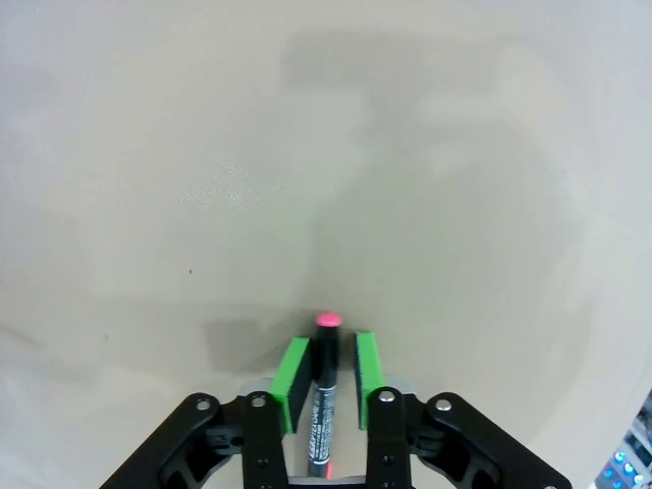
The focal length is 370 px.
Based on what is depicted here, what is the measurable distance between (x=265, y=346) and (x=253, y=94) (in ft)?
0.340

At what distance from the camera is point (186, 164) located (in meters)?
0.129

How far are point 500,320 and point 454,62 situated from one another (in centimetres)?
11.7

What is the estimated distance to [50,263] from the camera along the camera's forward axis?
0.450 feet

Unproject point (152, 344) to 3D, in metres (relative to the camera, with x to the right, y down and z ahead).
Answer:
(-0.080, 0.042, 0.154)

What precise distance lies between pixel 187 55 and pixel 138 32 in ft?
0.080

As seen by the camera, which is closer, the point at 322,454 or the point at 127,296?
the point at 127,296

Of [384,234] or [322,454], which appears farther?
[322,454]

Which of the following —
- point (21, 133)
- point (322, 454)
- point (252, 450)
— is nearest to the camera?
point (252, 450)

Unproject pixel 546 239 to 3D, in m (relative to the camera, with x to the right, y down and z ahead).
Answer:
(0.101, -0.006, 0.149)

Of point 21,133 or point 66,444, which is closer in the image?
point 21,133

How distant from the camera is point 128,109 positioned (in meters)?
0.119

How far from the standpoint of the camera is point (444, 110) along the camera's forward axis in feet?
0.419

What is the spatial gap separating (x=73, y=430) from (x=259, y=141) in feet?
0.676

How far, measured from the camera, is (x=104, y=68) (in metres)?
0.113

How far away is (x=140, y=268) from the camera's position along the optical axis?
5.57 inches

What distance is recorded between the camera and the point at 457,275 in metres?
0.152

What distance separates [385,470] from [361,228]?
0.290ft

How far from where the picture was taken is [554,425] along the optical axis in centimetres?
19.6

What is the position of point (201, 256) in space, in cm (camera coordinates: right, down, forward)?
(-5.0, 0.1, 14.1)

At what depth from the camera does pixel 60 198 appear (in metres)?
0.128

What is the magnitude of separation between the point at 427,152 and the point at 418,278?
52 mm

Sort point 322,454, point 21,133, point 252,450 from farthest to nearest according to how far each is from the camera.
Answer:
point 322,454, point 21,133, point 252,450
